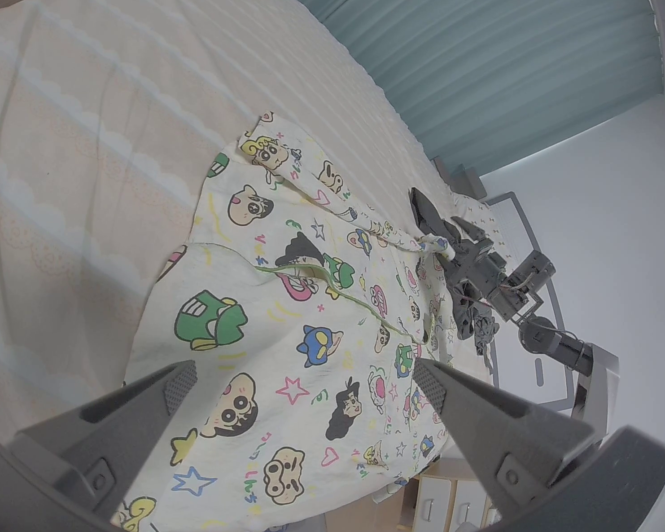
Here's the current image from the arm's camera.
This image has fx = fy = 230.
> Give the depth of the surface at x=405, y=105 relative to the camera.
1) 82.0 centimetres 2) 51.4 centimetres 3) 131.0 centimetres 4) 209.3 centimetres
3
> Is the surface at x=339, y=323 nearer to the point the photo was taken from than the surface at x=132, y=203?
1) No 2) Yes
1
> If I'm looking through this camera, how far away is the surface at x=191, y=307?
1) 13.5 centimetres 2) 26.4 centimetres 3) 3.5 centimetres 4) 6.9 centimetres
1
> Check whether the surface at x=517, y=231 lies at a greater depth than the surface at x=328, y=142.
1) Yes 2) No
1
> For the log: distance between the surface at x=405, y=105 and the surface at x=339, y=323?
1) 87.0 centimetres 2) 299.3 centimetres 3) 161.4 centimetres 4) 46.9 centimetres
3
